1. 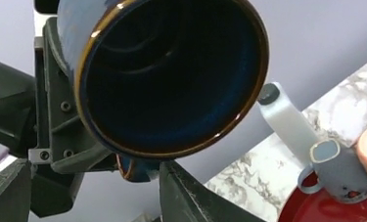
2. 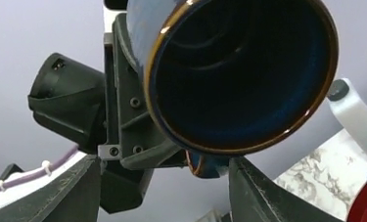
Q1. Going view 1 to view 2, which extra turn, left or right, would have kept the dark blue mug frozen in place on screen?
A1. Right.

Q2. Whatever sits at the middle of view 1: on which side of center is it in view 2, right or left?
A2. Right.

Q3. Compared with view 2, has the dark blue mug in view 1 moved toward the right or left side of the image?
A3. Left.

